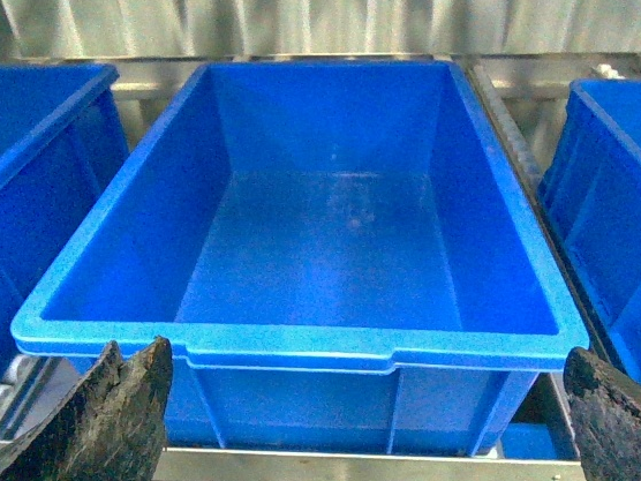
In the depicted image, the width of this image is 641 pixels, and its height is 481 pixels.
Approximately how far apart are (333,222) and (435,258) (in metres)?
0.149

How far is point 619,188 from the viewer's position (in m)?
0.450

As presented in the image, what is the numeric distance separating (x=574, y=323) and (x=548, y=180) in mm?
412

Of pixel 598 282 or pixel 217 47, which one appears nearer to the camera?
pixel 598 282

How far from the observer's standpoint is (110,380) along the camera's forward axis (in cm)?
8.4

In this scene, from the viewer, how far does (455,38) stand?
51.84 inches

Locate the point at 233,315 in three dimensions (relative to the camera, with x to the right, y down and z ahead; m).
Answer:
(-0.094, 0.082, 0.499)

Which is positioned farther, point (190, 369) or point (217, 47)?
point (217, 47)

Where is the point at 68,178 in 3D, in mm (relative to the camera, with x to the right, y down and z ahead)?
(-293, -72, 539)

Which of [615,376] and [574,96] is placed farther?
[574,96]

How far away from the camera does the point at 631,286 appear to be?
1.367 ft

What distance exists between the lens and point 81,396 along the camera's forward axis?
3.07 inches

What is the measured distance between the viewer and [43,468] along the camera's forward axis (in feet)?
0.218

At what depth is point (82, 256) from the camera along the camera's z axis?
0.326 metres

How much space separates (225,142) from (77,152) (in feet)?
0.685

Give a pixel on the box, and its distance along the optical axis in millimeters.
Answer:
[332, 250], 582 millimeters

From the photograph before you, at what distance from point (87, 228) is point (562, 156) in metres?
0.546

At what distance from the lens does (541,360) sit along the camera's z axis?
0.247 metres
